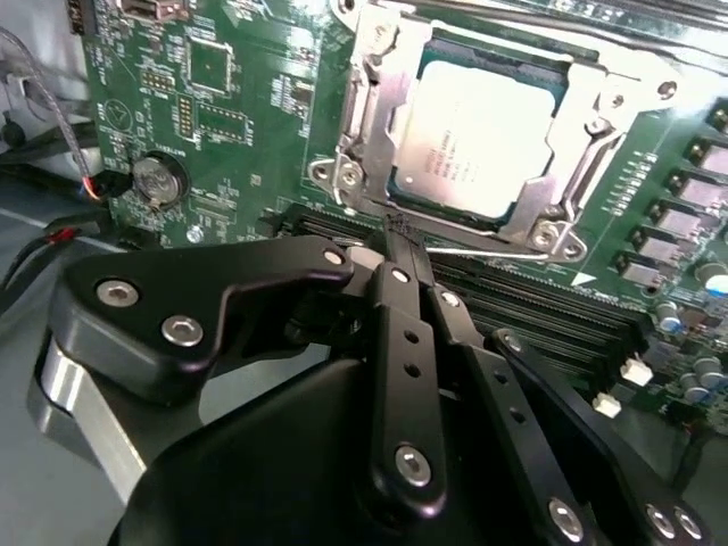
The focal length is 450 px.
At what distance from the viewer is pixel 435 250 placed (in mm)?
170

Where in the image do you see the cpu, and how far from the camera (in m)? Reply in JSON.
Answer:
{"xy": [477, 135], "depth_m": 0.137}

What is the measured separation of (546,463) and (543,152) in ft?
0.307

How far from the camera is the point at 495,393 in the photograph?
91 mm

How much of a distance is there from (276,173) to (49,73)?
11.5 centimetres

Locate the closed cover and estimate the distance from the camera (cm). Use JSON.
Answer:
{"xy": [369, 112], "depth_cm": 14.3}

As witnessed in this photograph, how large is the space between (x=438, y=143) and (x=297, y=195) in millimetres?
60

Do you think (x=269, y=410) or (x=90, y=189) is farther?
(x=90, y=189)

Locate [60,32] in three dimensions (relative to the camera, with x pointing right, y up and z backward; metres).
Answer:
(-0.120, 0.094, -0.177)

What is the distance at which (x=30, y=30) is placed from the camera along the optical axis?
0.591 feet

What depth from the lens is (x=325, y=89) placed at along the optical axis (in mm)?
149

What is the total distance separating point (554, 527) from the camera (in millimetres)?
64

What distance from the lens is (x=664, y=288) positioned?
0.157m

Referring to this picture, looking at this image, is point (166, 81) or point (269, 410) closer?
point (269, 410)

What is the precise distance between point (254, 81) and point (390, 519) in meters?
0.141

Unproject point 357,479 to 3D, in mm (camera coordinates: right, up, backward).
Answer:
(-1, -31, -66)

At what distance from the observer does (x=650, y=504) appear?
8.1 centimetres

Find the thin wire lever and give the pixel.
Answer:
[501, 254]

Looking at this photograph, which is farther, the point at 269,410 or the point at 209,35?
the point at 209,35

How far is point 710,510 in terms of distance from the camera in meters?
0.163
